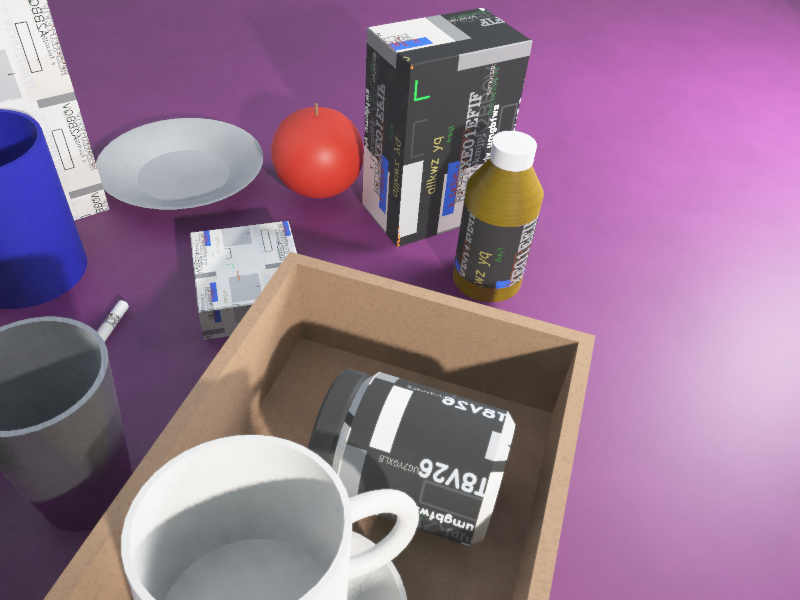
What's the distance to the cup at (72, 444) from the camera position? Tell me briefly.
That's 32.0 centimetres.
For this image, determine the depth of the box at (435, 115). Tell me briefly.
Maybe 49.4 centimetres.
how much further back is the surface at (367, 60) compared to the surface at (82, 511)
Tell me briefly.
I'd say 14.5 centimetres.
Looking at this photo, is the surface at (35, 396) or the bottle at (498, 220) farther from where the picture was taken? Tell me briefly.
The bottle at (498, 220), I'd say.
